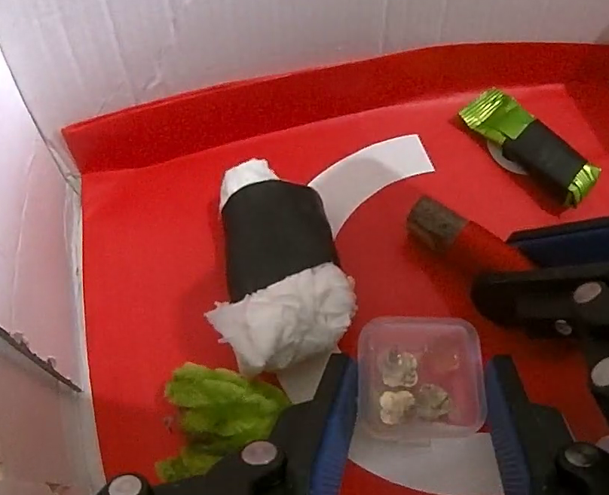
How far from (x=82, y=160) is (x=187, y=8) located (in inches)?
2.72

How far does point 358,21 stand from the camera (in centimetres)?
14.9

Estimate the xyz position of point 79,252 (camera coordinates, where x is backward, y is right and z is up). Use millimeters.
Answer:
(-154, -82, -2)

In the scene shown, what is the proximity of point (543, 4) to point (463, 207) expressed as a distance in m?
0.094

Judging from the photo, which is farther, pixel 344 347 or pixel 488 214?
pixel 488 214

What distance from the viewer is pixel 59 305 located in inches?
5.25

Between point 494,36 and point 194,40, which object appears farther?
point 494,36

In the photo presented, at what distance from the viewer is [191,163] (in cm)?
17.1

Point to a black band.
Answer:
(532, 151)

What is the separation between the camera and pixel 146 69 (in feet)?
0.468

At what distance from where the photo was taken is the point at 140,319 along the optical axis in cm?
14.0

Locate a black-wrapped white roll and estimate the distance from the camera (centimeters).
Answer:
[283, 262], 12.4 centimeters

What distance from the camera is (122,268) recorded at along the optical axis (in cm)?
15.0

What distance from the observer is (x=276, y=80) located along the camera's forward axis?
0.522 feet

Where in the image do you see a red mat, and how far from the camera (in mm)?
[179,151], 170 mm

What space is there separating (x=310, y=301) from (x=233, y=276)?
2.3cm

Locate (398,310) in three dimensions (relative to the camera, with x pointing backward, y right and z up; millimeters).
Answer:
(-138, 28, -19)

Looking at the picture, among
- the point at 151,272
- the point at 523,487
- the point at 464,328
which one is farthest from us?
the point at 151,272

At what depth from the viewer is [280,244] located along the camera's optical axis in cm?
12.8

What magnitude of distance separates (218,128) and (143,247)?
0.051 meters
